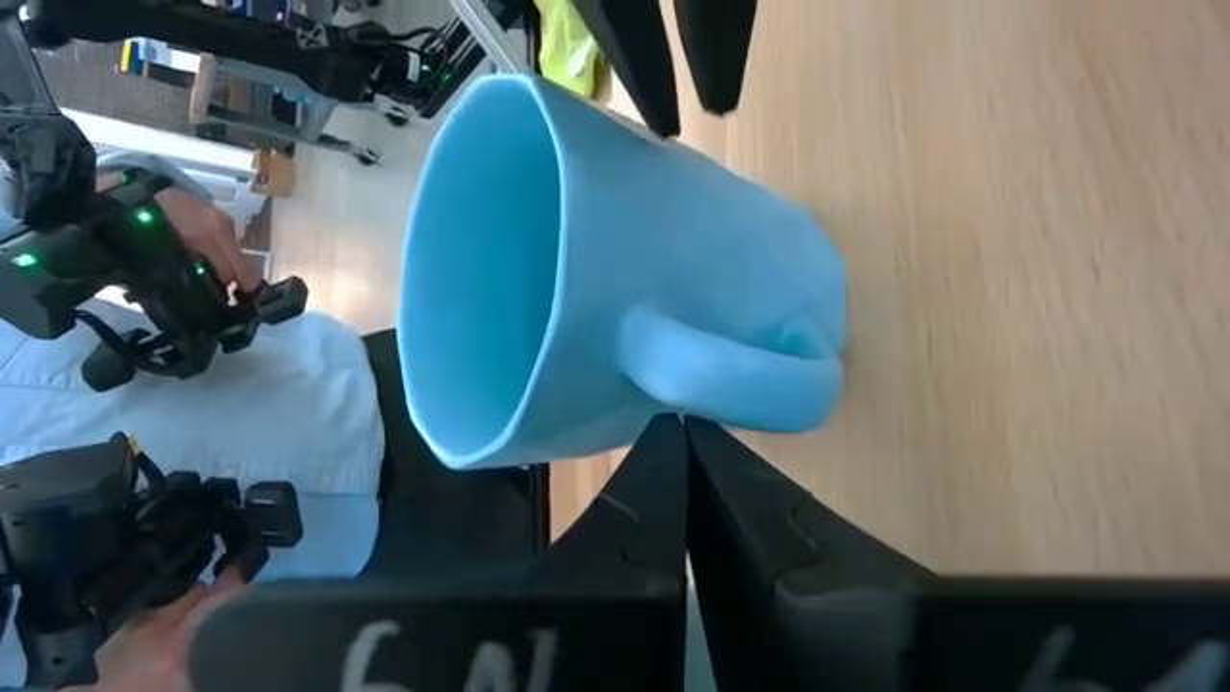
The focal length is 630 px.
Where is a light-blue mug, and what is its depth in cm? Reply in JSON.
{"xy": [625, 285], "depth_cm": 10.5}
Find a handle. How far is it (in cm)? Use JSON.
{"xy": [754, 387], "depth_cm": 10.2}
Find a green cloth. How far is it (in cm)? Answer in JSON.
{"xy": [569, 56], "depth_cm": 54.6}
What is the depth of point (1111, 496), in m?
0.117
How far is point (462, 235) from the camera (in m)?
0.150
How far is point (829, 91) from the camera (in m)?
0.177
